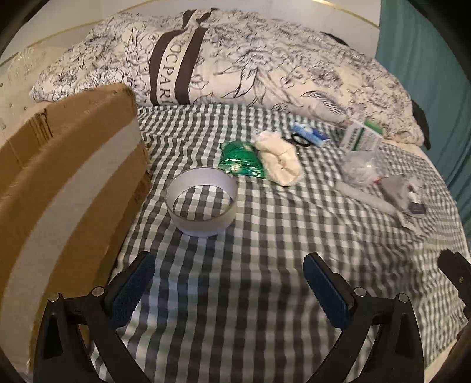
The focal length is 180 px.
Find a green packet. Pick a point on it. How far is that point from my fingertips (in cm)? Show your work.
Where the fingertips would meet: pixel (228, 249), depth ≈ 13.1 cm
Green packet: pixel (239, 158), depth ≈ 24.6 cm
Ahead = object depth - fingertip depth = 24.6 - 13.1 = 11.5 cm
Right of the fingertips ≈ 1.5 cm
Down from the fingertips ≈ -9.4 cm
Straight-line distance = sqrt(ahead^2 + right^2 + down^2) = sqrt(11.5^2 + 1.5^2 + (-9.4)^2) = 14.9 cm
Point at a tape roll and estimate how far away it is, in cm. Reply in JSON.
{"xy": [198, 176], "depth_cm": 23.1}
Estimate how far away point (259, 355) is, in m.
0.12
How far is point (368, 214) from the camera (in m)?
0.21
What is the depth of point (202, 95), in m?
0.36
